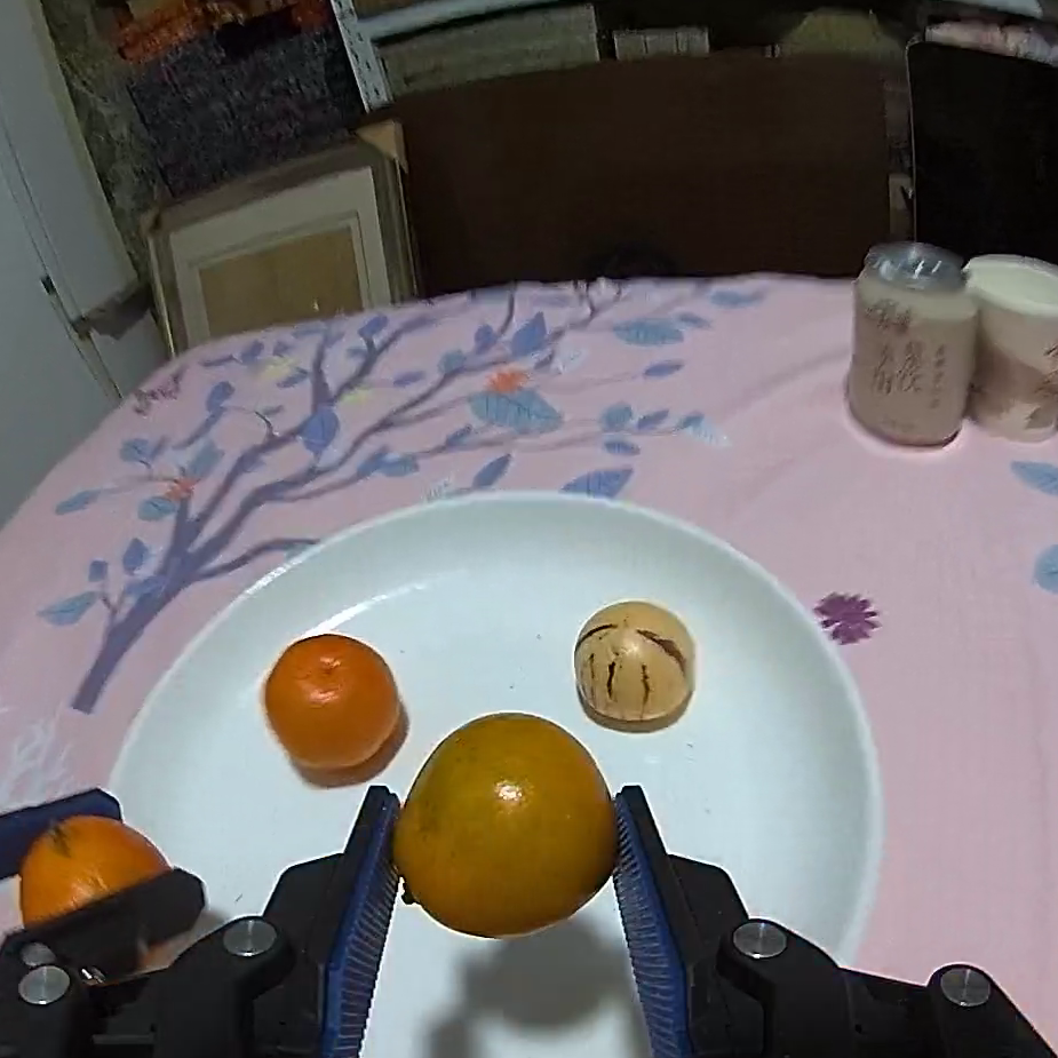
If the robot turned its wrist camera as little as possible so that the paper cup ended up dead centre, would it turn left or right? right
Printing this photo line by line beginning at the top, would the orange fruit located at (506,832) start printing earlier than the paper cup? no
To drag a selection box from the center of the paper cup to the center of the orange fruit located at (506,832) in top-origin pixel coordinates, would the y displacement be positive or negative? positive
Seen from in front of a backlit sign showing this photo, does the paper cup appear to the right or left of the orange fruit located at (506,832)? right
To get the orange fruit located at (506,832) sharp after focusing on the paper cup, would the focus have to move farther out? no
